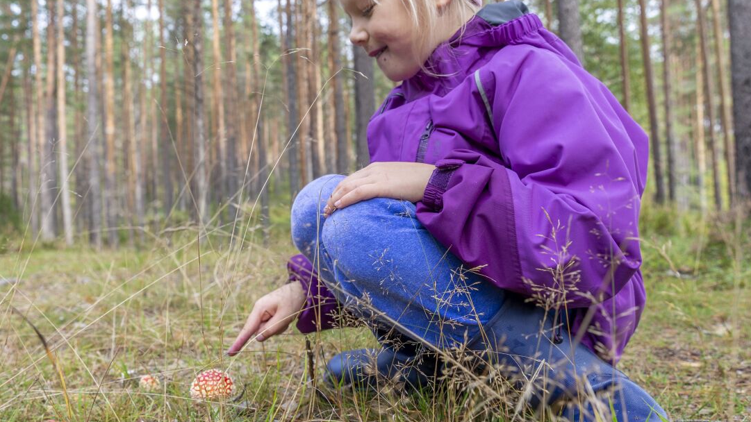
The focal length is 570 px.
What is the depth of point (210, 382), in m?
1.520
